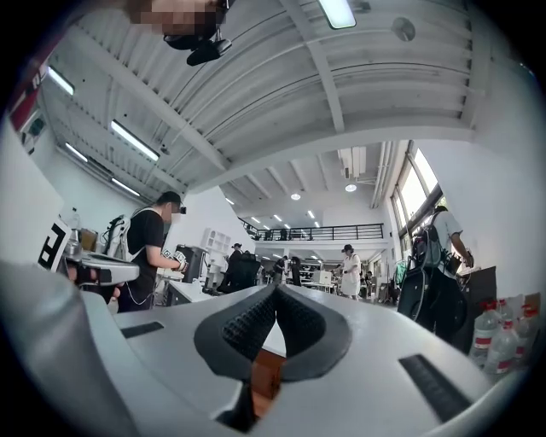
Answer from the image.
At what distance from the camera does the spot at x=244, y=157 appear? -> about 2.16 metres
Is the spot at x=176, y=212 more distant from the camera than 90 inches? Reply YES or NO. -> NO
